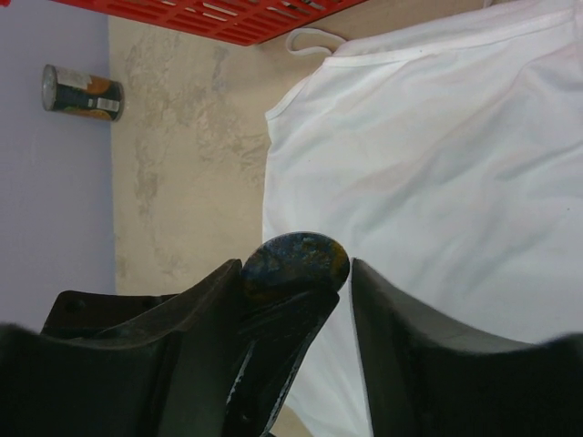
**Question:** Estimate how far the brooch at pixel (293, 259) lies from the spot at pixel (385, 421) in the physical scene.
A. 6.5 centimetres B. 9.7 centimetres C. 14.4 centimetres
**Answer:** A.

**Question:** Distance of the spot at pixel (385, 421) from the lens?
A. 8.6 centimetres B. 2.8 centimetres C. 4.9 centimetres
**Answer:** A.

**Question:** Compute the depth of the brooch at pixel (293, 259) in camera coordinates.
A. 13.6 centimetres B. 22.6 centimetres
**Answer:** A.

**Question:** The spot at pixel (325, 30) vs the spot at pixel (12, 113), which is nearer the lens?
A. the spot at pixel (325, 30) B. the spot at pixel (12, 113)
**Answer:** A.

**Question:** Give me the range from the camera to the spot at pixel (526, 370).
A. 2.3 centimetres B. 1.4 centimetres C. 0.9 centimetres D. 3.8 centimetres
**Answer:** D.

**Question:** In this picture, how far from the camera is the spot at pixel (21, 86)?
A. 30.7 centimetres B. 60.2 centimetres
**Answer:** B.

